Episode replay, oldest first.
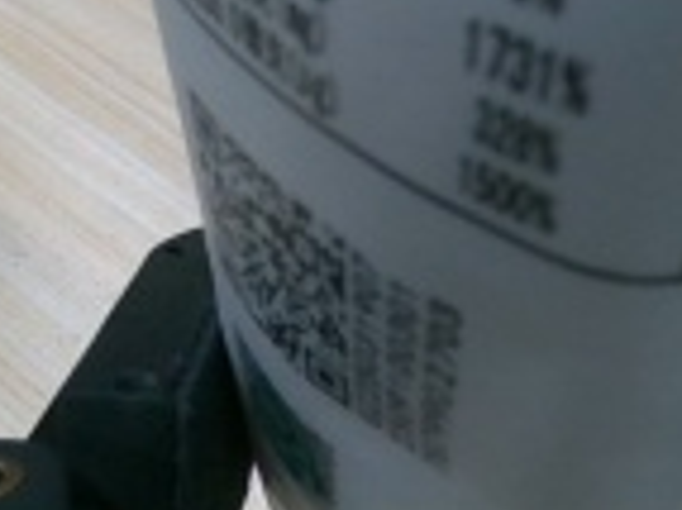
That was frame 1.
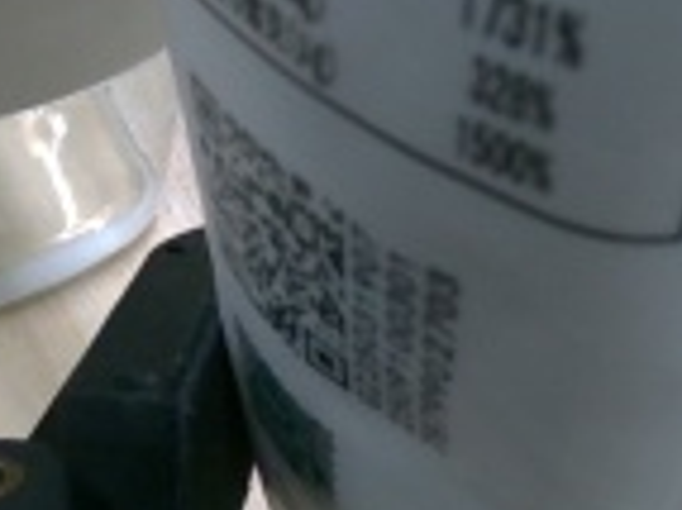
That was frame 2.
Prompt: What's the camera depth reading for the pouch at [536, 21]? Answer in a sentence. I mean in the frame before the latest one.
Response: As far as I can tell, the pouch at [536, 21] is 4.3 cm from the camera.

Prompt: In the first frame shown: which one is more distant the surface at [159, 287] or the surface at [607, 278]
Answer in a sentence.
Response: For the surface at [159, 287] versus the surface at [607, 278], the deeper object is the surface at [159, 287].

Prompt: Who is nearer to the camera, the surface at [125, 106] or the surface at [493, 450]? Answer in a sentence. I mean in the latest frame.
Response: For the surface at [125, 106] versus the surface at [493, 450], closer to the camera is the surface at [493, 450].

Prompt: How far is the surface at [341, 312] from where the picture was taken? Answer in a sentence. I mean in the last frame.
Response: From where the picture was taken, the surface at [341, 312] is about 6.4 cm away.

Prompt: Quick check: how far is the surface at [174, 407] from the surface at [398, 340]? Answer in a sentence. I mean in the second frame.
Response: Taking depth into account, the surface at [174, 407] and the surface at [398, 340] are 1.9 cm apart.

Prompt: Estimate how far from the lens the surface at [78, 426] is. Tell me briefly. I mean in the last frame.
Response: The surface at [78, 426] sits 7.4 cm from the camera.

